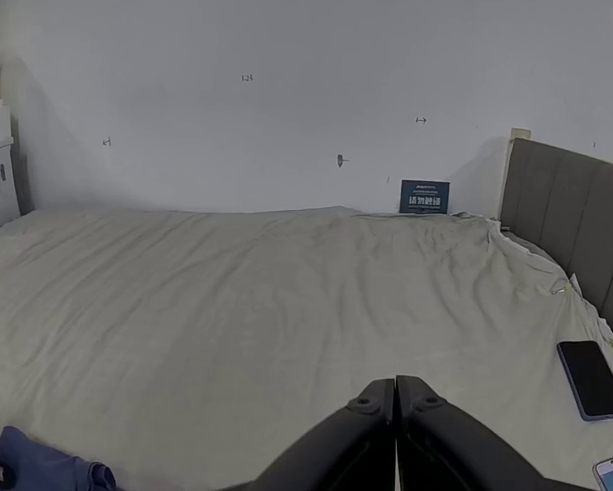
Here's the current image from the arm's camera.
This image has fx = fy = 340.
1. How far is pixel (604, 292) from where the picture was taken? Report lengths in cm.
45 centimeters
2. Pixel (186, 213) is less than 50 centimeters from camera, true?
no
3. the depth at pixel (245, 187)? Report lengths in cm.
124 centimeters
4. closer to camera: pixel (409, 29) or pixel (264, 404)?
pixel (264, 404)
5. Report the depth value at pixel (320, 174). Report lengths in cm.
118 centimeters
